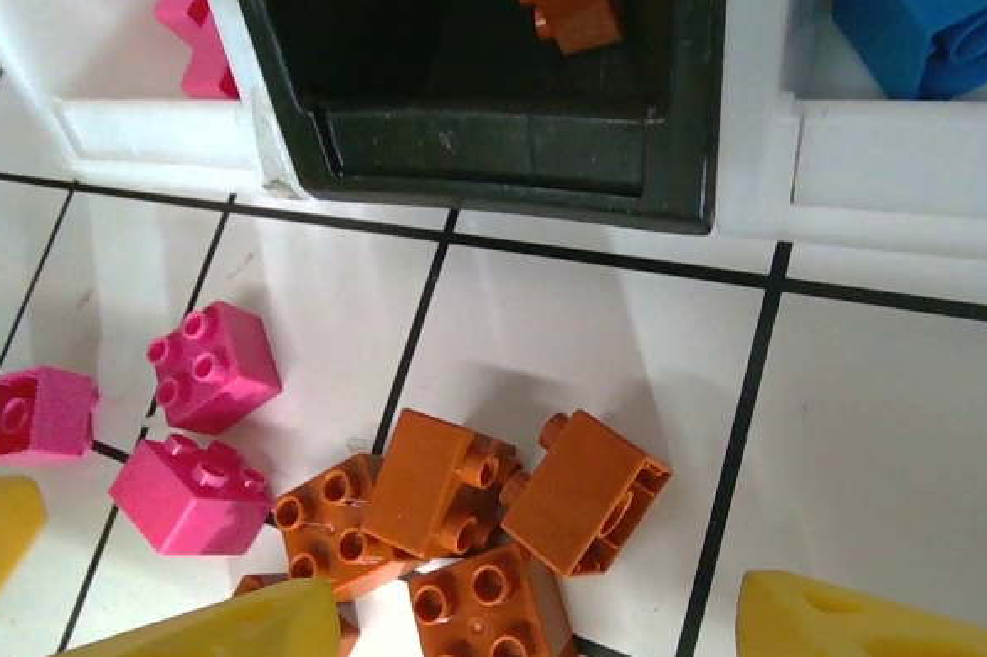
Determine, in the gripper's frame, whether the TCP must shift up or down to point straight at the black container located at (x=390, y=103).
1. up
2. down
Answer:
1. up
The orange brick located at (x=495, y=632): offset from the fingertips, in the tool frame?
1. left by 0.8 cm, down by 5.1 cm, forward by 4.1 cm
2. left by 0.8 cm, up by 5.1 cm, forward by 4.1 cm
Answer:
1. left by 0.8 cm, down by 5.1 cm, forward by 4.1 cm
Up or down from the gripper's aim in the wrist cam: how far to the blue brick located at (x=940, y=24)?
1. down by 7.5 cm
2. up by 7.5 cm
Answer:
2. up by 7.5 cm
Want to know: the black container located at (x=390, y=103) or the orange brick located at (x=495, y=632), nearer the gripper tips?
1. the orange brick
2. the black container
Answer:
1. the orange brick
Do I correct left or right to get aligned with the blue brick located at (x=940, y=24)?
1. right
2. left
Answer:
1. right
